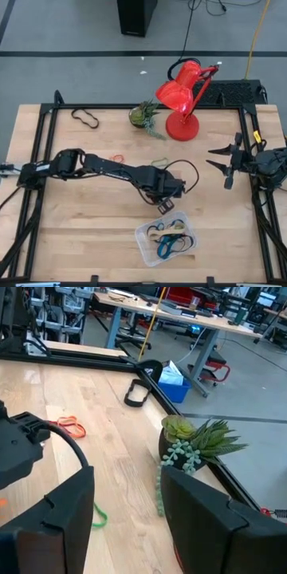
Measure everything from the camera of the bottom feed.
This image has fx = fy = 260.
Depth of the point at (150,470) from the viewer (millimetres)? 465 millimetres
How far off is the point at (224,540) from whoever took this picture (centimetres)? 6 centimetres
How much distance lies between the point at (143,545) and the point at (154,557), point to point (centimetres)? 2 centimetres
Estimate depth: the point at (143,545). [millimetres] 342 millimetres
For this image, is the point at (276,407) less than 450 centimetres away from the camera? Yes
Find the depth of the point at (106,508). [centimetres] 37 centimetres
